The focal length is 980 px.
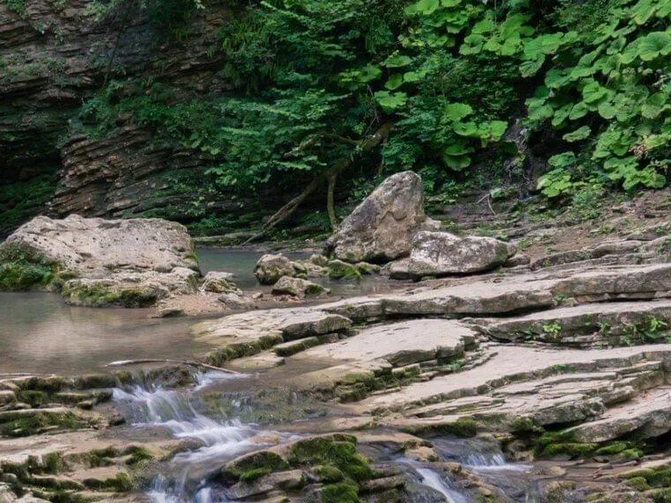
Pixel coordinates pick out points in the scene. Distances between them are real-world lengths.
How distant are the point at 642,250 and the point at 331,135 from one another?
6.79 meters

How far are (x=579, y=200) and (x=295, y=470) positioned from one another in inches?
339

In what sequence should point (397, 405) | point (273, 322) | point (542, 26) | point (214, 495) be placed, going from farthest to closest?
point (542, 26) > point (273, 322) > point (397, 405) > point (214, 495)

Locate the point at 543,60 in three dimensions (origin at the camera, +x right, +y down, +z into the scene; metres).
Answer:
(2.90, -2.78, 15.36)

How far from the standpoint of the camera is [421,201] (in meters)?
13.4

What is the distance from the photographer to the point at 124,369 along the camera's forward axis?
732 cm

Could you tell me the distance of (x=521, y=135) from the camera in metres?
15.2

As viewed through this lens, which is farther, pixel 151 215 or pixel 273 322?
pixel 151 215

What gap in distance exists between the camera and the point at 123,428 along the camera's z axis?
6475 millimetres

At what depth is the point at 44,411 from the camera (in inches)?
248

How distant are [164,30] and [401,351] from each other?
421 inches

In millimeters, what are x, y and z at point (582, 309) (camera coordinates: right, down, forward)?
(1941, 477, 8654)

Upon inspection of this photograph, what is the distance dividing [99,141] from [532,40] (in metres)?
7.15

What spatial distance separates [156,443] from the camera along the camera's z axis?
6.20 m

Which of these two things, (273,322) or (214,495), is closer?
(214,495)

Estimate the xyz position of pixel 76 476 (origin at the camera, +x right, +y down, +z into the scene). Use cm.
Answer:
(-151, 132, 558)

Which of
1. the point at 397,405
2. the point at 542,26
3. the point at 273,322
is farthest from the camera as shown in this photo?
the point at 542,26

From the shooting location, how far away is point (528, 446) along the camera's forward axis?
706 centimetres

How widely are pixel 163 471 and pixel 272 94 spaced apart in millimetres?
11304

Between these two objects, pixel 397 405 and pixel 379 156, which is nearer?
pixel 397 405

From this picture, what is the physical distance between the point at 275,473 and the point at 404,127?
10360 mm

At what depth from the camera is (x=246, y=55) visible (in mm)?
16449

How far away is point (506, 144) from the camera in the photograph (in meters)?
15.3
